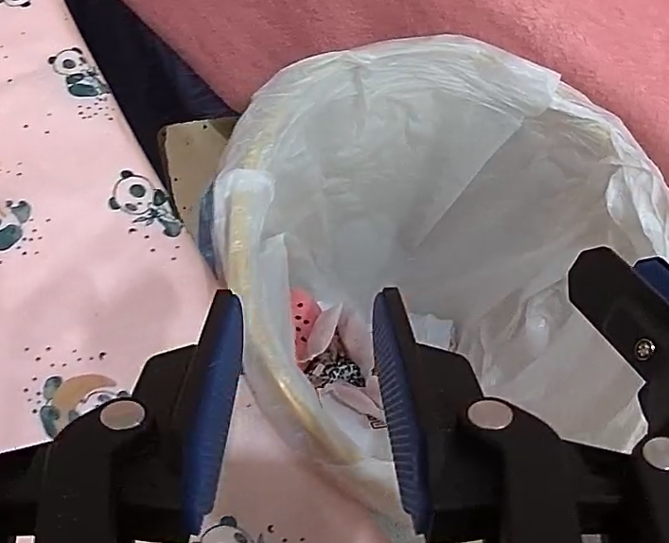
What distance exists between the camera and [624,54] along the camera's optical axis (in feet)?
1.06

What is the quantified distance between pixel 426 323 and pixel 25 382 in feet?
1.12

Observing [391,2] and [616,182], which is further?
[391,2]

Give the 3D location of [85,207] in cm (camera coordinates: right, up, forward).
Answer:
(-10.4, 2.4, 22.9)

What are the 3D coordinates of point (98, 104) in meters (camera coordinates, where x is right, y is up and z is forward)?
(-0.112, 0.076, 0.251)

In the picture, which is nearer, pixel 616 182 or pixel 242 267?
pixel 242 267

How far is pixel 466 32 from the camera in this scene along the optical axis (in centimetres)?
33.9

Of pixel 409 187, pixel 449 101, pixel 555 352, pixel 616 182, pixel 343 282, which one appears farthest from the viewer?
pixel 343 282

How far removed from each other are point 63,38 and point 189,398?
246 millimetres

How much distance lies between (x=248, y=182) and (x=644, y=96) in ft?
0.83

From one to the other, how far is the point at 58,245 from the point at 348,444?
0.451 ft

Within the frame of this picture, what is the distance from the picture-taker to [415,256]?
1.518 feet

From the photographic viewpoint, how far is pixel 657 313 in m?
0.13

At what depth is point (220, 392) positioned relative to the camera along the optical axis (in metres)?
0.10

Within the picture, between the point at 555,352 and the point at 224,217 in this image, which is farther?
the point at 555,352

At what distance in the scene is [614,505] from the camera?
0.246ft

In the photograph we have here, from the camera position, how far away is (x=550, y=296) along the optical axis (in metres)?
0.37

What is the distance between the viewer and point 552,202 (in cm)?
35.9

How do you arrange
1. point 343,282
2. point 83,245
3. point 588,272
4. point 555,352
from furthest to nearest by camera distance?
point 343,282
point 555,352
point 83,245
point 588,272

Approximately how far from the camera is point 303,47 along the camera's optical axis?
40.9 cm

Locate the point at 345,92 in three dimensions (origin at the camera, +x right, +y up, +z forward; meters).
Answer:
(0.006, 0.093, 0.293)

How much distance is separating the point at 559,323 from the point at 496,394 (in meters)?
0.07

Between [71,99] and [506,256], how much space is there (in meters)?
0.30
